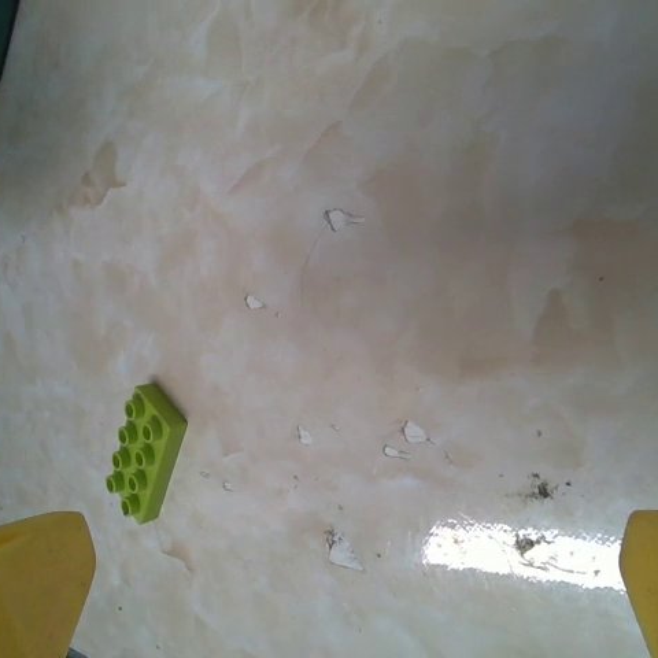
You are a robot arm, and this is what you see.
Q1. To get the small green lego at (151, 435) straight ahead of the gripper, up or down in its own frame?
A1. down

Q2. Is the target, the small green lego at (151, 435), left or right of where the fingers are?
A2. left

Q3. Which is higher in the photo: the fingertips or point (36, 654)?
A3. the fingertips

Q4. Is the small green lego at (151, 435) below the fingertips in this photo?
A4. no

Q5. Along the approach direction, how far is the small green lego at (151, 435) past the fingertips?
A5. 13cm

